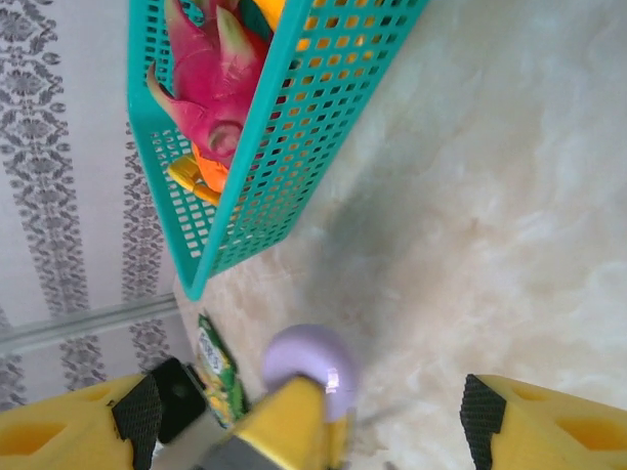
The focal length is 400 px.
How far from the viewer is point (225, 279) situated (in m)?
0.59

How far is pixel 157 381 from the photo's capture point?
8.85 inches

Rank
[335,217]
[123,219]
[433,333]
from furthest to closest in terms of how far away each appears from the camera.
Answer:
[123,219] > [335,217] > [433,333]

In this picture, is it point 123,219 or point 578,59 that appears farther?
point 123,219

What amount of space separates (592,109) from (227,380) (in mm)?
581

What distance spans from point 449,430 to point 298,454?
0.14 metres

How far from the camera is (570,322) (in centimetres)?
19.0

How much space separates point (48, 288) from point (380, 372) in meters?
0.66

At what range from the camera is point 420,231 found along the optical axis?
26.0 cm

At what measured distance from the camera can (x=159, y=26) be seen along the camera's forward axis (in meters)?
0.39

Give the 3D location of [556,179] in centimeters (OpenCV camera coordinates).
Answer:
(11.2, -2.5, 18.6)

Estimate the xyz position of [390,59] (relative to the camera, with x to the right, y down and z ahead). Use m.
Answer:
(0.047, -0.107, 0.247)

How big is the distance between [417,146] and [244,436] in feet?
0.62

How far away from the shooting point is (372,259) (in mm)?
305

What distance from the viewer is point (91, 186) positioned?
0.55m

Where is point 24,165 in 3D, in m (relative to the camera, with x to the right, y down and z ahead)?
(-0.348, -0.084, 0.479)

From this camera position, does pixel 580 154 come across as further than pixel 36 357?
No

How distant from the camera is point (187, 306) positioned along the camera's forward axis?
807 mm

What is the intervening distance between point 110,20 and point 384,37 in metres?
0.30

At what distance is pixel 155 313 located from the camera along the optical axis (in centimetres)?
90.4

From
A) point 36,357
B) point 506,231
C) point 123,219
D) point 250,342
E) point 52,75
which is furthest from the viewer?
point 36,357

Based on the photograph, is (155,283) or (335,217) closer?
(335,217)

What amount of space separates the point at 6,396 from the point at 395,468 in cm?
75.7
